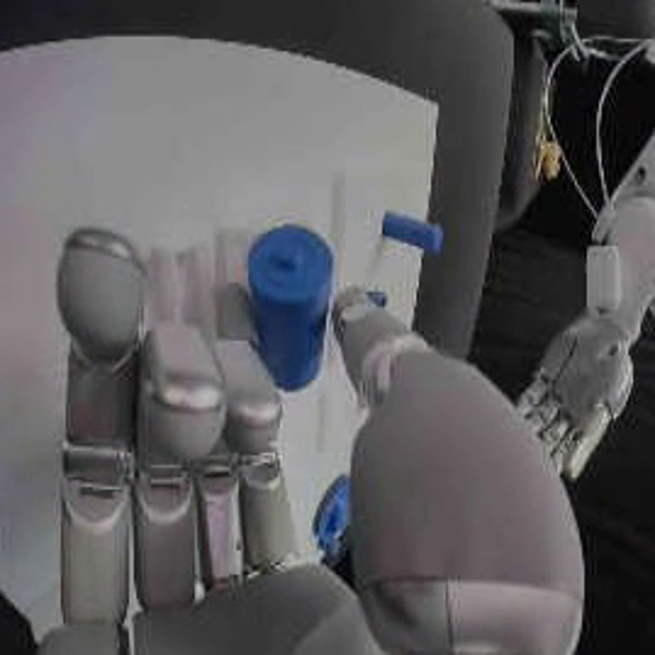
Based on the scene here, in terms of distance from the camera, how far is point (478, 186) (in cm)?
48.6

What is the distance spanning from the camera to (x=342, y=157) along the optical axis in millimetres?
203

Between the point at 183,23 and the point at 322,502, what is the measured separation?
1.053ft

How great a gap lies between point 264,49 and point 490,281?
6.211 ft

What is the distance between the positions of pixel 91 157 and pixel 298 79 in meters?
0.113

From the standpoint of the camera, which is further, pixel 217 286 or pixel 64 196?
pixel 217 286

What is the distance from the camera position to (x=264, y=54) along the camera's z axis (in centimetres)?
14.2

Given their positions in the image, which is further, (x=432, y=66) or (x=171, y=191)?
(x=432, y=66)

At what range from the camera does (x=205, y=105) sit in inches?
4.96

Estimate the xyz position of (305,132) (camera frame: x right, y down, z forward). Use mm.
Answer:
(-11, -89, 175)

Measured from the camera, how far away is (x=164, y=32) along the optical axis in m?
0.104

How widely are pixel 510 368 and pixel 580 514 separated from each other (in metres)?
0.568

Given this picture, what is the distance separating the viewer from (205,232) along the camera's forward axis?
0.463 feet

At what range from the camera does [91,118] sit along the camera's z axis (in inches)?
3.56

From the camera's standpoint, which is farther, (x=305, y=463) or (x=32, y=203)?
(x=305, y=463)

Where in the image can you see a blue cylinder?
(286,300)

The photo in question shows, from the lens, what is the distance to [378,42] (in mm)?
208

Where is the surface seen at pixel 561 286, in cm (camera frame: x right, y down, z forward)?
(147.1, -24.4, 176.8)
